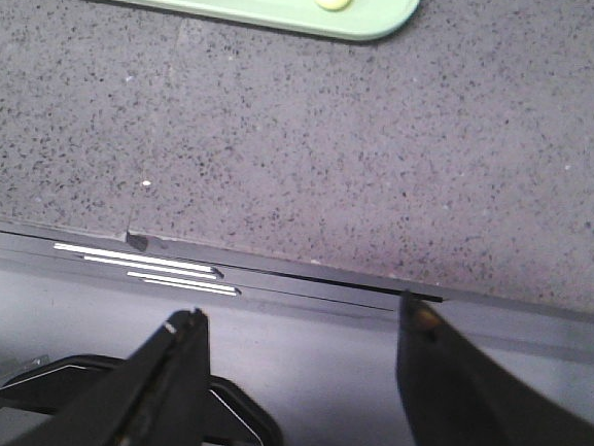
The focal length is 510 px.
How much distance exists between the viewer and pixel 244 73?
0.277 m

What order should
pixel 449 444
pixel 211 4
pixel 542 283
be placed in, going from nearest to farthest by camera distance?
pixel 449 444 → pixel 542 283 → pixel 211 4

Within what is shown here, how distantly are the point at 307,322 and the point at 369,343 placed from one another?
5.03 inches

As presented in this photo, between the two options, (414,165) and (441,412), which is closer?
(441,412)

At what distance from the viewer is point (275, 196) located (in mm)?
262

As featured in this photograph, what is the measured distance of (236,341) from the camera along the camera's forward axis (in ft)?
3.340

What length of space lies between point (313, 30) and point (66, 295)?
3.335 feet

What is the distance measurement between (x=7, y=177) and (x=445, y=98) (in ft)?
0.769

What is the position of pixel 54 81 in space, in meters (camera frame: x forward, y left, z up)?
(0.273, 0.132, 0.076)

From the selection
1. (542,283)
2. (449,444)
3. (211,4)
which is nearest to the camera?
(449,444)

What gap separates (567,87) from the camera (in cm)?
27.9

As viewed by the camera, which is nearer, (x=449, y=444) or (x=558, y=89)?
(x=449, y=444)

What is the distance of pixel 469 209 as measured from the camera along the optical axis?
26.3 centimetres

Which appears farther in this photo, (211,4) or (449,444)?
(211,4)

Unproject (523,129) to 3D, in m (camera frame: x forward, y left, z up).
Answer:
(0.273, -0.121, 0.050)

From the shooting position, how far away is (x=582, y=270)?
10.12 inches

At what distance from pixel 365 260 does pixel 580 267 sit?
4.19 inches

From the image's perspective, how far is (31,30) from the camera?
0.916 feet

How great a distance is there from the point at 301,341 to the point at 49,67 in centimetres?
81.9

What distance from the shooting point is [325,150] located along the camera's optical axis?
26.8 cm

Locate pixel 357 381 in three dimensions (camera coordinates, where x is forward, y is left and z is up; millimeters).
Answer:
(1003, -118, -308)

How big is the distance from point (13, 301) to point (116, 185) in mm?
1014

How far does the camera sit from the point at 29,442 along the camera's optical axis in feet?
0.221
